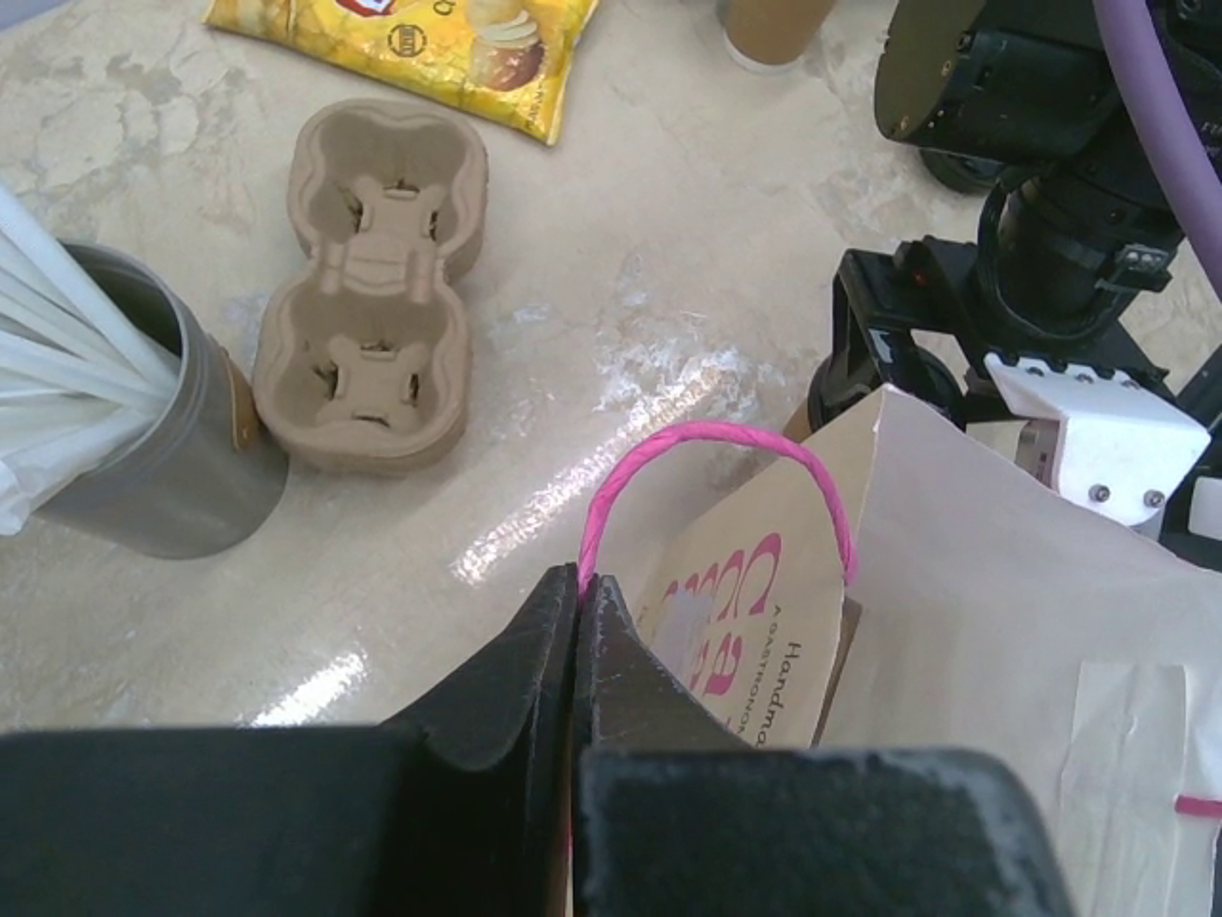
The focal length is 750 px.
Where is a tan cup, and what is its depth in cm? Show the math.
Pixel: (770, 33)
Opposite edges: (726, 36), (812, 36)
Size in the image = 812 - 726 = 86 px
Real size ≈ 6.3 cm
Distance from the camera = focal length · real size / size in the image = 750 · 6.3 / 86 = 54.9 cm
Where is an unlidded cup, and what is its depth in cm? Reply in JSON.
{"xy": [197, 482], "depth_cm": 33.0}
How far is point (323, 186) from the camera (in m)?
0.409
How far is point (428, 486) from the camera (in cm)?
44.2
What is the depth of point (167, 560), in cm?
40.6
